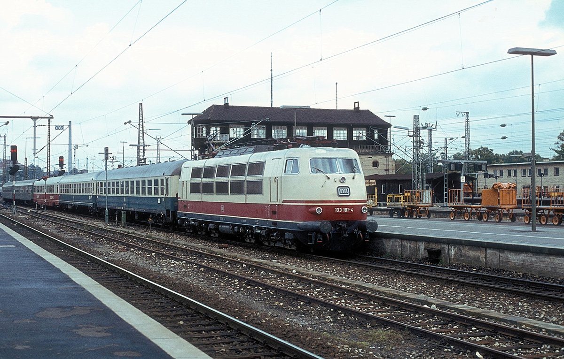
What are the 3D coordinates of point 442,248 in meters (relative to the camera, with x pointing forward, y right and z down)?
(18.23, 4.78, 2.05)

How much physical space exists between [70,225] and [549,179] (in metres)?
51.9

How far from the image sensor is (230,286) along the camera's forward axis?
14.1 metres

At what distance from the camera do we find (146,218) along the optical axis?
39.8 m

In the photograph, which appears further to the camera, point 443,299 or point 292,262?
point 292,262

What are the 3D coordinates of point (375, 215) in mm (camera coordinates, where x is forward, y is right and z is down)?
(50219, 7682, 2980)

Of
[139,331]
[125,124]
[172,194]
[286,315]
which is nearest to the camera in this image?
[139,331]

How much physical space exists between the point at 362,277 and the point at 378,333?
19.3 ft

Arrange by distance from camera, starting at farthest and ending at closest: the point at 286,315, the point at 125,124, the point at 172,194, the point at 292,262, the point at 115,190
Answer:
1. the point at 125,124
2. the point at 115,190
3. the point at 172,194
4. the point at 292,262
5. the point at 286,315

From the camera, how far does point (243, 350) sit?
26.2 ft

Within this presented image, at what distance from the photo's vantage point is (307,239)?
18641 millimetres

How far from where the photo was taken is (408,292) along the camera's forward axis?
42.8ft

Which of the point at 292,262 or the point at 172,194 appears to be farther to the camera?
the point at 172,194

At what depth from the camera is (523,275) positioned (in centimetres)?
1550

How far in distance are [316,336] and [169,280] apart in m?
6.68

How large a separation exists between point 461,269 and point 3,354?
1280cm

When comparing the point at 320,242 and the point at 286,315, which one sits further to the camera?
the point at 320,242

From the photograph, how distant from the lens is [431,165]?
56.8m

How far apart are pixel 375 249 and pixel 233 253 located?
15.9 ft

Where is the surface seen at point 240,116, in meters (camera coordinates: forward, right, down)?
(79.00, -5.33, -8.16)

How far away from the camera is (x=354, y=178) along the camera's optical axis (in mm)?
19203

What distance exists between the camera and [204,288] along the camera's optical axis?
13.9 metres

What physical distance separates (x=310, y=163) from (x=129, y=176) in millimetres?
21361
